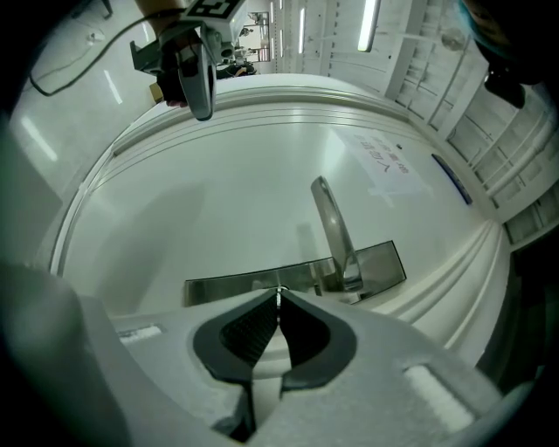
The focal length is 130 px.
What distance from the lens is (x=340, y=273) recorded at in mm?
113

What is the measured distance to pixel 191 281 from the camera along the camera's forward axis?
0.520 feet

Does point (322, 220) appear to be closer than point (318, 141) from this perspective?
Yes

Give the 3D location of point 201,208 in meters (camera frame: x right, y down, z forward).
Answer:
(-0.145, -0.027, 0.219)

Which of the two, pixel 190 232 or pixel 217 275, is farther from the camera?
pixel 190 232

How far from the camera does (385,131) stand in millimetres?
402

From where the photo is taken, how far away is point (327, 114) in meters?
0.431

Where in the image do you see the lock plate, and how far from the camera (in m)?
(235,286), 0.155 m

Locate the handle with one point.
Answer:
[336,233]

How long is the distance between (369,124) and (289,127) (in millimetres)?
375

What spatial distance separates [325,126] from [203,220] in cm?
45.7

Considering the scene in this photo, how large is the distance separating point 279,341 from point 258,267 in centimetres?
9.4

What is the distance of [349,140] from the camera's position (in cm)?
33.0

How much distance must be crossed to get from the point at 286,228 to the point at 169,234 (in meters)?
0.209

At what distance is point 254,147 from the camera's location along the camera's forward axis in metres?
0.303

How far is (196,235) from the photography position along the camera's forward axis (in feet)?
0.635

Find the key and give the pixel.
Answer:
(279, 293)

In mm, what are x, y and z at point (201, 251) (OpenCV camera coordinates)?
(-121, 43, 181)

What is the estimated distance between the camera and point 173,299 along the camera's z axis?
14.5 centimetres

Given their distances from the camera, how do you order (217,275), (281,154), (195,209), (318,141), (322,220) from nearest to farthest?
(322,220) → (217,275) → (195,209) → (281,154) → (318,141)
